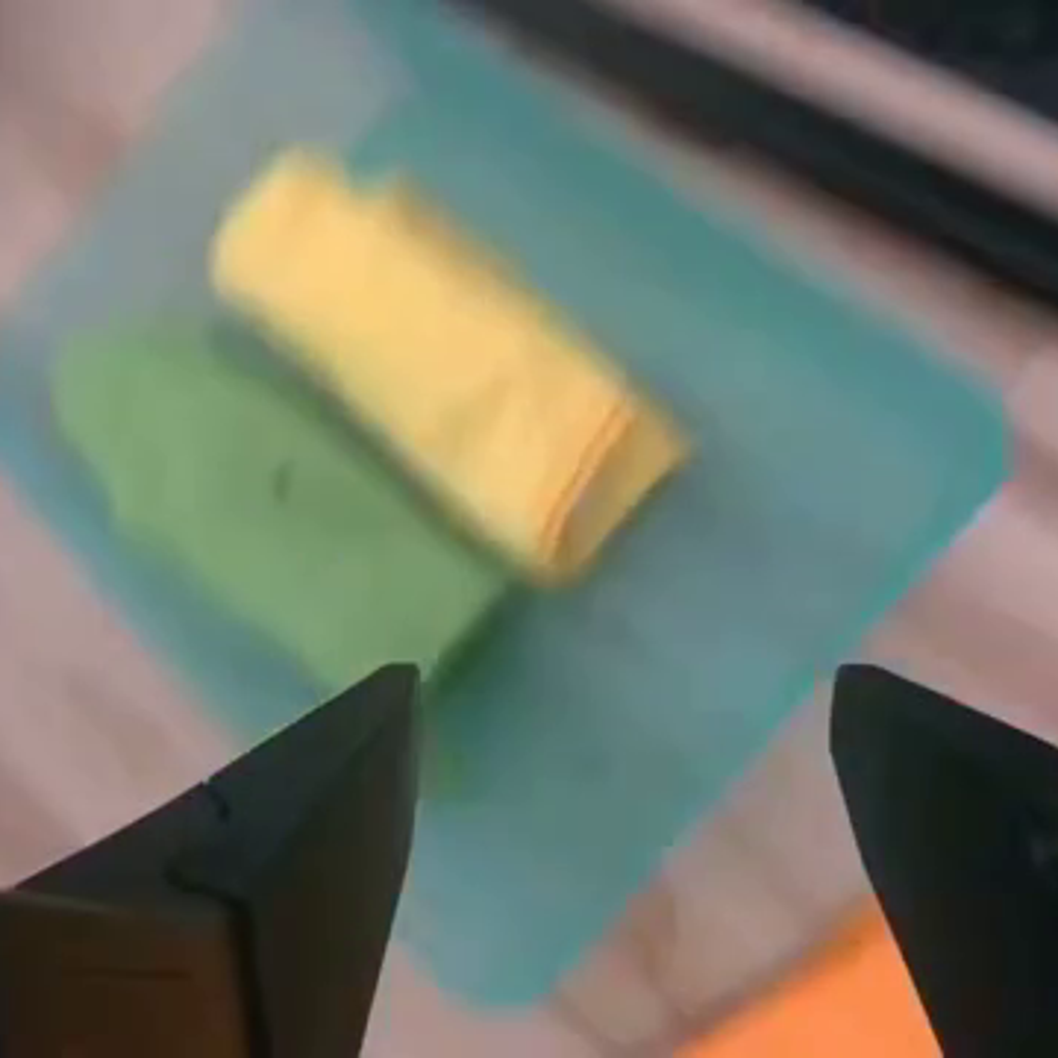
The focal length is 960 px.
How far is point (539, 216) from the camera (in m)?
0.321
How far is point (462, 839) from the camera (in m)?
0.302
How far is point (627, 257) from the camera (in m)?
0.309
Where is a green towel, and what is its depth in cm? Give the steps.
Pixel: (248, 489)
Edges: (195, 580), (327, 419)
Apparent span = √((327 − 195)² + (580 − 419)²) = 208 px
Real span ≈ 6.3 cm
Distance = focal length × real span ÷ apparent span = 960 × 6.3 ÷ 208 = 29.1 cm
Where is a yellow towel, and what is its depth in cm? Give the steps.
Pixel: (468, 377)
Edges: (372, 426), (507, 276)
Apparent span = √((507 − 372)² + (426 − 276)²) = 202 px
Real span ≈ 5.9 cm
Distance = focal length × real span ÷ apparent span = 960 × 5.9 ÷ 202 = 28.0 cm
